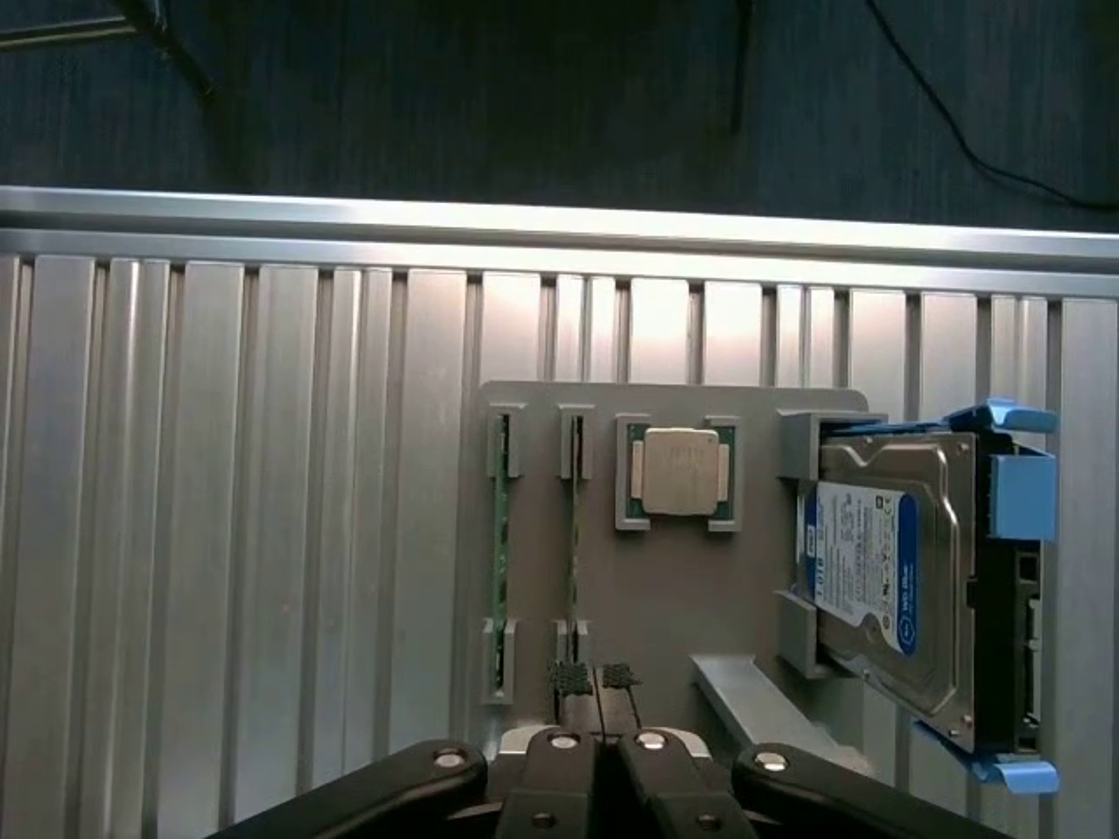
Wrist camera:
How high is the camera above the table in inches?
Approximately 14 in.
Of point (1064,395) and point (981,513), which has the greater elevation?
Point (981,513).
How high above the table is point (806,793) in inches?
Approximately 11 in.
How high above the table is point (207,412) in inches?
Approximately 0 in.
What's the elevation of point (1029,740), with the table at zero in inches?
Approximately 6 in.
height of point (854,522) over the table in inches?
Approximately 3 in.
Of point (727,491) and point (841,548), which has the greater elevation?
Point (841,548).
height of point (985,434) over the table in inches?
Approximately 6 in.
